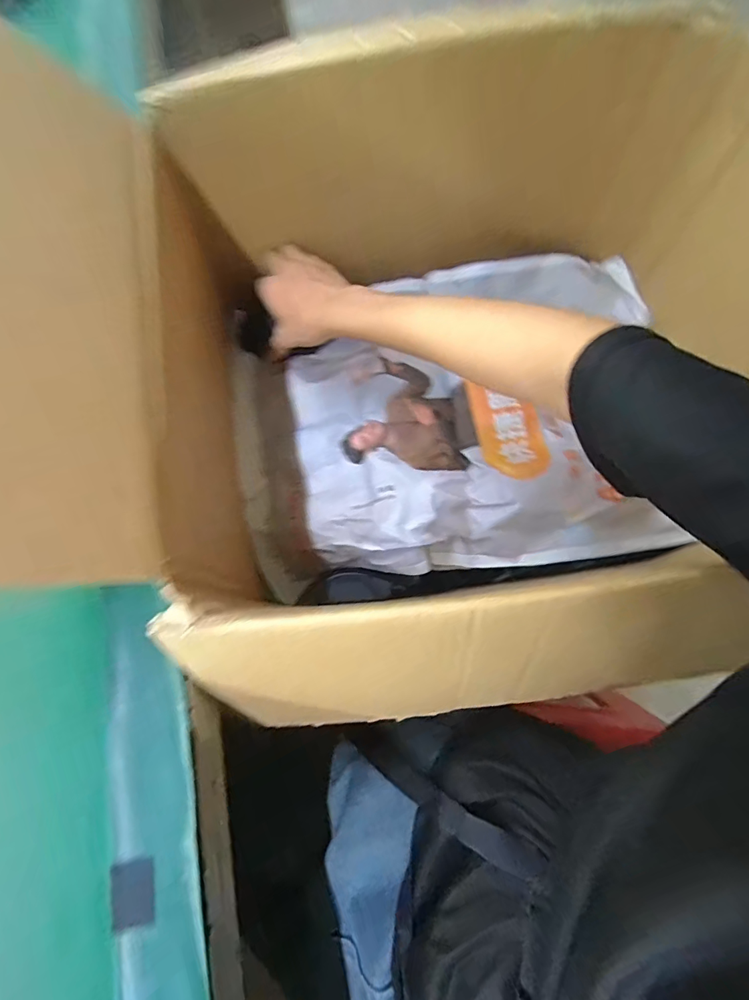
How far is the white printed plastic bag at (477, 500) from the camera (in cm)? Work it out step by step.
Opposite edges: (283, 382), (648, 324)
Real size ≈ 41.5 cm
Size in the image = √((648 - 283)² + (382 - 324)²) = 370 px
Focal length ≈ 460 px
Distance = focal length × real size / size in the image = 460 × 41.5 / 370 = 51.6 cm
